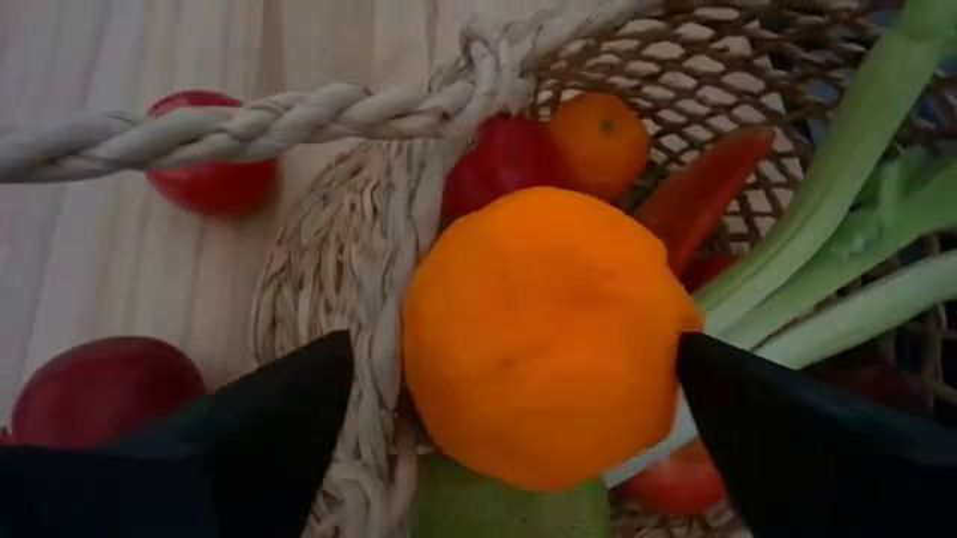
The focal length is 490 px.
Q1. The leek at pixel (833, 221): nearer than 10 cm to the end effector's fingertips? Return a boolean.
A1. false

